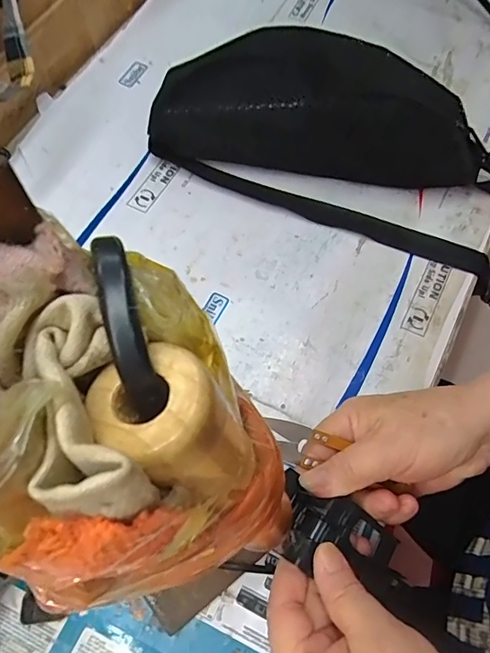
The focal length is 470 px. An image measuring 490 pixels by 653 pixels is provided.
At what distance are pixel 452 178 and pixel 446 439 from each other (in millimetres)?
249

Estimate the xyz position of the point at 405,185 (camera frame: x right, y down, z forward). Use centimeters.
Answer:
(14.2, -12.4, 41.4)

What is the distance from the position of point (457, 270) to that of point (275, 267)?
15.1 cm

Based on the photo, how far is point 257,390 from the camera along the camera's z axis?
0.345 m

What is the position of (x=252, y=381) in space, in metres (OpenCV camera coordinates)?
(0.006, 0.041, 0.349)

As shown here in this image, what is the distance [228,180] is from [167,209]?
6.1 centimetres

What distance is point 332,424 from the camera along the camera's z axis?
28.3cm

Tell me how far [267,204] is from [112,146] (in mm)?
158

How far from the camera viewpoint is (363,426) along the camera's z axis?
271 mm

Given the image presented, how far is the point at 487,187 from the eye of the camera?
16.25 inches

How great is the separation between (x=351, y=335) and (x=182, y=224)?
6.75 inches

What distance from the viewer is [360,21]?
0.513 m

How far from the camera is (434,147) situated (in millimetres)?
374

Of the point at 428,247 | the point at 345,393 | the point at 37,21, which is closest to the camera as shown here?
the point at 345,393

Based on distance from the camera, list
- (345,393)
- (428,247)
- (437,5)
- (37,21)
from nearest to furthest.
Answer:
(345,393) → (428,247) → (37,21) → (437,5)

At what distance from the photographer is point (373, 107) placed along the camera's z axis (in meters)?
0.381

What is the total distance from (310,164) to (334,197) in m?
0.035

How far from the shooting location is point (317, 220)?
41.1cm

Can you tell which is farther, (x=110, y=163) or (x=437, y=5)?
(x=437, y=5)

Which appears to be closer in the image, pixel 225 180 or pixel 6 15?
pixel 6 15

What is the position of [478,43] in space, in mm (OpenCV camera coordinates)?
(253, -305, 510)

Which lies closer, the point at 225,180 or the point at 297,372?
the point at 297,372

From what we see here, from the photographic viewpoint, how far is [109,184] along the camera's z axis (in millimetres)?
437
